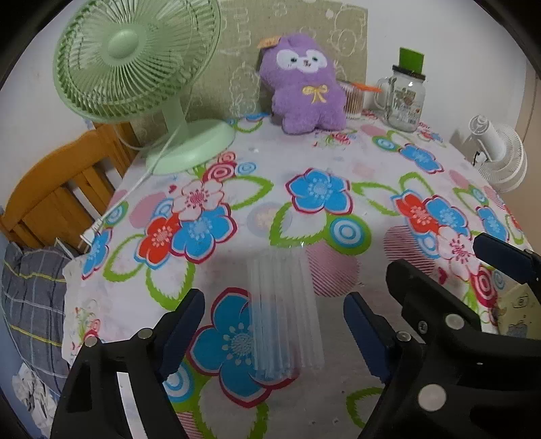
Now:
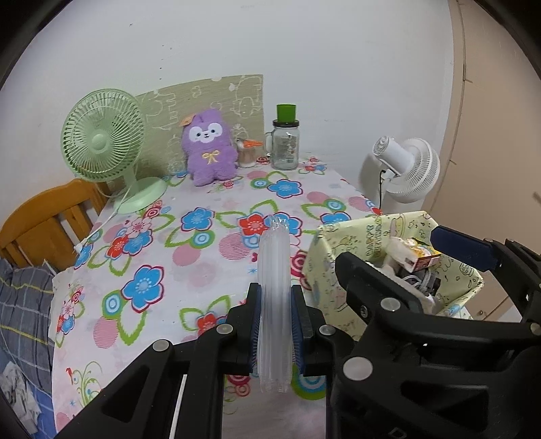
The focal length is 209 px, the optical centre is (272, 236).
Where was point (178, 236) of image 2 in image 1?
[294, 224]
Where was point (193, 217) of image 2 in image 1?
[312, 186]
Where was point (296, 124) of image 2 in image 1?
[422, 77]
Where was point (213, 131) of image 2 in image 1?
[315, 59]
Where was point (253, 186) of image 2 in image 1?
[378, 146]
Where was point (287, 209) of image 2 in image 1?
[442, 192]
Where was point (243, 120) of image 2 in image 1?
[343, 58]
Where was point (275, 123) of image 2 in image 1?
[397, 69]
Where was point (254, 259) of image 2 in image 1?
[441, 279]
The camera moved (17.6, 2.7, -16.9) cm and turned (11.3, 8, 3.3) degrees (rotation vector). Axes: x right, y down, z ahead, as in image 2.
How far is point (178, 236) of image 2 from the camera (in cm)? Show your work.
Match in image 1: (294, 224)
Lens distortion: too large to triangulate
Estimated depth ~ 37.4 cm
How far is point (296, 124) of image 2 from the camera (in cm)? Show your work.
Match in image 1: (422, 77)
Lens distortion: too large to triangulate
Estimated depth ~ 49.8 cm
